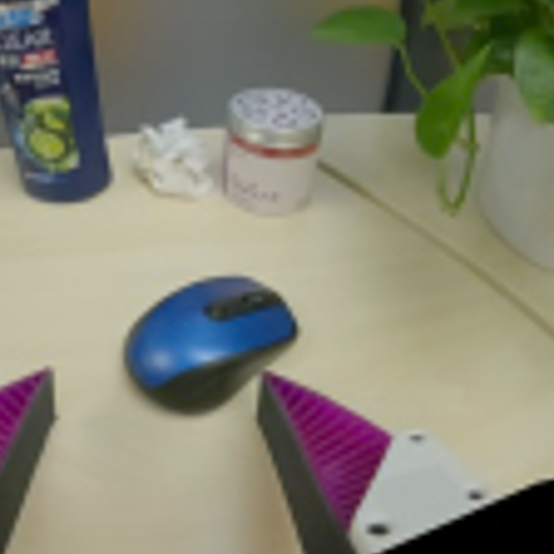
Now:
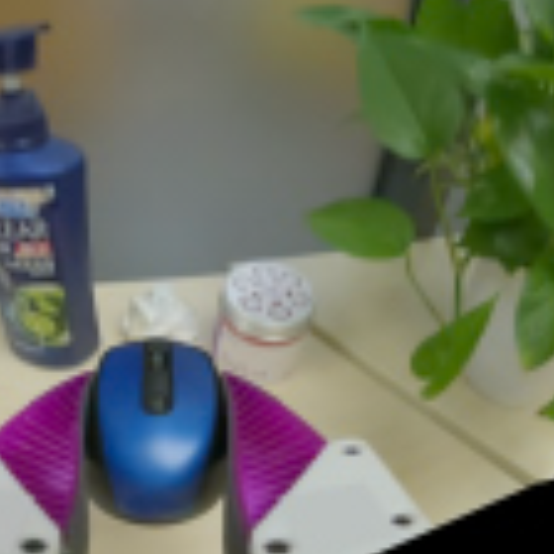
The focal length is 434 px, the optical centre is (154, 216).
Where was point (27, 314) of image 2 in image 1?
[35, 133]
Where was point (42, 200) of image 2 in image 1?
[45, 7]
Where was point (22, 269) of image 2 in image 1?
[29, 82]
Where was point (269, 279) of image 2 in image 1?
[274, 100]
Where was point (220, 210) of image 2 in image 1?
[237, 79]
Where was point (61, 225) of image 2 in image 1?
[65, 33]
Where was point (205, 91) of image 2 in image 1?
out of view
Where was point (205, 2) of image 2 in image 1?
out of view
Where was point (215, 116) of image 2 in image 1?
out of view
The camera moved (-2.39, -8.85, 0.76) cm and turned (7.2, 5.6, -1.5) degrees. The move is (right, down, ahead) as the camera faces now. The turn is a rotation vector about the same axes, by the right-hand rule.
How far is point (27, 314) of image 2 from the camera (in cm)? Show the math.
Match in image 1: (35, 133)
Lens distortion: too large to triangulate
Depth by eye ≈ 27.7 cm
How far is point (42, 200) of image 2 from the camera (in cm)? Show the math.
Match in image 1: (45, 7)
Lens distortion: too large to triangulate
Depth by eye ≈ 23.2 cm
